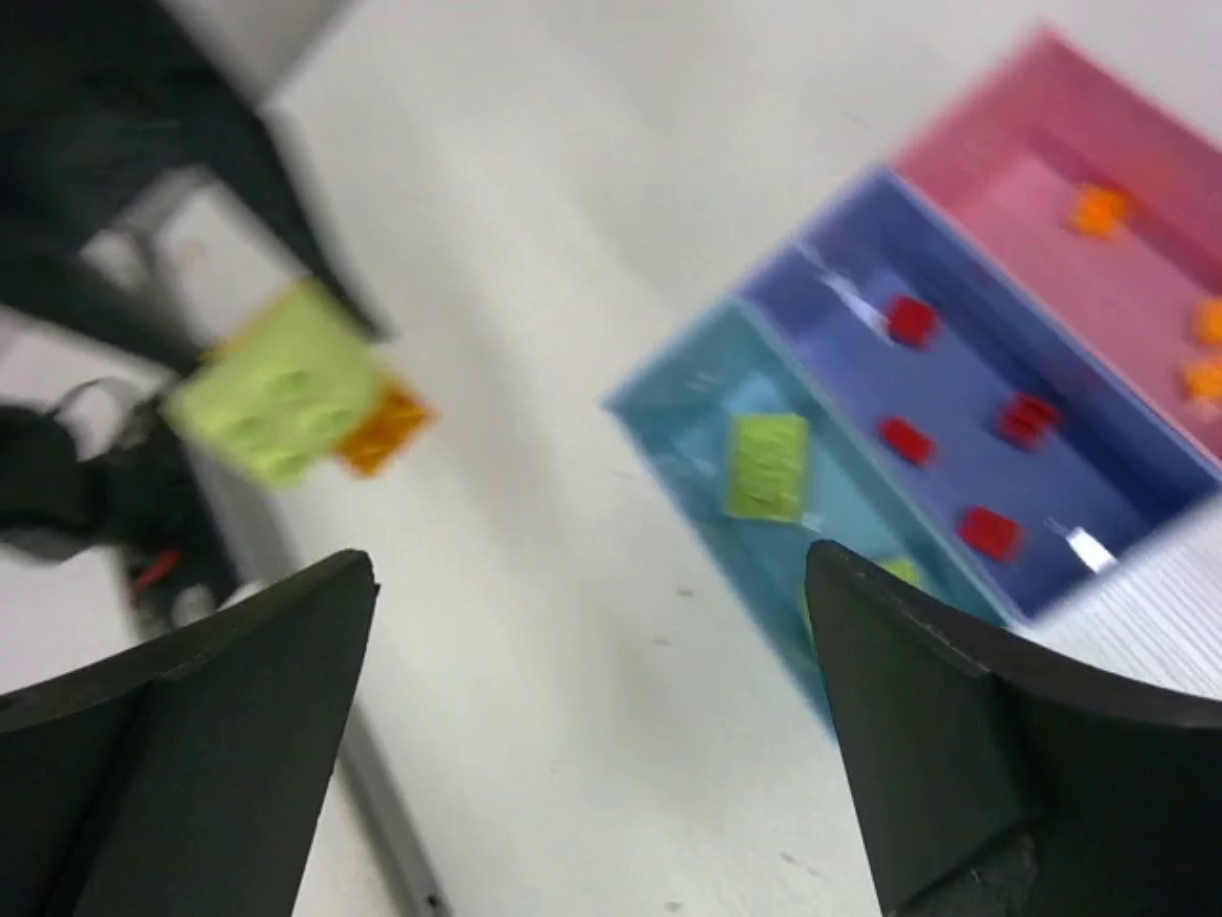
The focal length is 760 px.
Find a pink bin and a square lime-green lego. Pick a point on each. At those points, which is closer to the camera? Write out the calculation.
Pink bin: pixel (1051, 125), depth ≈ 31.4 cm
Square lime-green lego: pixel (291, 386), depth ≈ 19.4 cm
Comparison: 19.4 < 31.4
Answer: square lime-green lego
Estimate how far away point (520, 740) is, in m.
0.40
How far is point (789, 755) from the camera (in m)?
0.34
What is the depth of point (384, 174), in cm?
53.4
